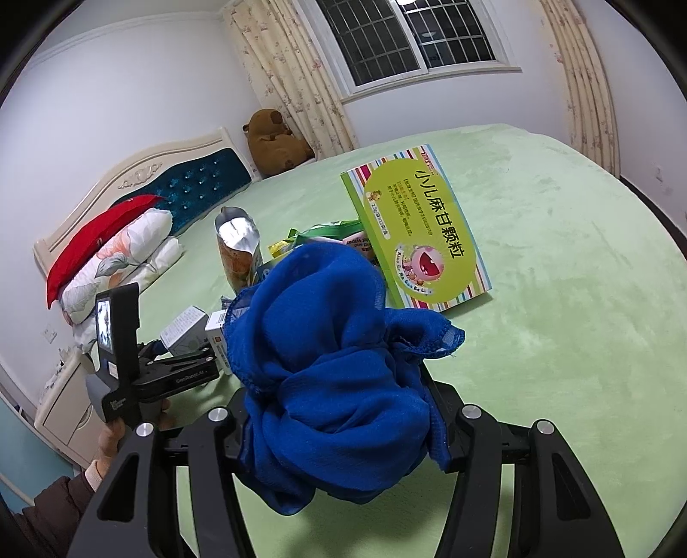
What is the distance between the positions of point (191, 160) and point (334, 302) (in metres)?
2.07

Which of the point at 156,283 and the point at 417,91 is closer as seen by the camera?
the point at 156,283

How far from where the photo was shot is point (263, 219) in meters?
0.79

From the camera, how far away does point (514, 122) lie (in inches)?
52.69

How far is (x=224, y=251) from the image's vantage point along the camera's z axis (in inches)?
8.67

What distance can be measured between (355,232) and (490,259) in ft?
0.48

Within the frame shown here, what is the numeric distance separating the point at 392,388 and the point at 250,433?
0.157 feet

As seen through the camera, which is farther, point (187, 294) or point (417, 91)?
point (417, 91)

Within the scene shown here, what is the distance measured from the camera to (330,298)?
8.0 centimetres

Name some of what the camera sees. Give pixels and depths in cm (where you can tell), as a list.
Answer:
- green striped medicine box [425, 232]: 20.3 cm
- crumpled blue cloth [335, 356]: 7.7 cm
- foil bag [238, 245]: 21.5 cm
- white nightstand [65, 404]

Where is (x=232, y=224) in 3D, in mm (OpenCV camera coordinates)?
(-106, -69, 225)

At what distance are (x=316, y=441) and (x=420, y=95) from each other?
223.9cm

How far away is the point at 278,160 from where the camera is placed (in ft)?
6.34

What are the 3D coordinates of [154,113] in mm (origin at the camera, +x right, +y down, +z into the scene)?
(-1406, -1362, 1193)

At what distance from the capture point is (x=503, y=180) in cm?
40.4

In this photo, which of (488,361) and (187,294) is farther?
(187,294)

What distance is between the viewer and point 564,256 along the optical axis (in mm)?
206

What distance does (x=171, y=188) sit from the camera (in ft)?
4.55
